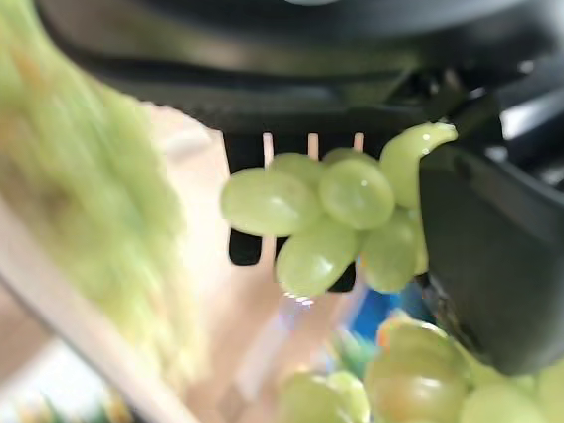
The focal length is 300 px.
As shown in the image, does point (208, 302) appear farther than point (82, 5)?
Yes

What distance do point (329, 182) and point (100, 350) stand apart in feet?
0.502

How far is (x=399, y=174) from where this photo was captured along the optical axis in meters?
0.089

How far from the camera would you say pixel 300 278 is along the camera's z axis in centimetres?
9.2

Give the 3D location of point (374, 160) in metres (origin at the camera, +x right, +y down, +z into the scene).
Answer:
(0.031, -0.017, 0.100)

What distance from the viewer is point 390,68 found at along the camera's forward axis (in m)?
0.051

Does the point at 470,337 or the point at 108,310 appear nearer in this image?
the point at 470,337

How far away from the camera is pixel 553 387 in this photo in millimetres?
58

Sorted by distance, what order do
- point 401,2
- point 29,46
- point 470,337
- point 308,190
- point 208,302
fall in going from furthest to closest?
point 208,302 > point 29,46 > point 308,190 > point 470,337 > point 401,2

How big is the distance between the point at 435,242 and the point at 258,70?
2.11 inches

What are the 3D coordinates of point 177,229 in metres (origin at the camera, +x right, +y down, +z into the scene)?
(-0.061, 0.011, 0.183)

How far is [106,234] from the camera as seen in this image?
15.3cm

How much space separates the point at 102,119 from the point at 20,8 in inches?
1.84

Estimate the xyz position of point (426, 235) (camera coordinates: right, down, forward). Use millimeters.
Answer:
(36, 6, 71)

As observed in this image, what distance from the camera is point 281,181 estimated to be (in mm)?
94

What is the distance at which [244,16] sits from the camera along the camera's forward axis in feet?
0.162

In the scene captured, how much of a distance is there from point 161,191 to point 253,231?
96mm

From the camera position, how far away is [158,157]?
0.172 m

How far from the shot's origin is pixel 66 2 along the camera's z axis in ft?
0.165

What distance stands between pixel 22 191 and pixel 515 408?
185 millimetres

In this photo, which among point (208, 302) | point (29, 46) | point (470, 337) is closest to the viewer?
point (470, 337)

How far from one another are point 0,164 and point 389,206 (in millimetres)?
153

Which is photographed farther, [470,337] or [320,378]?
[320,378]
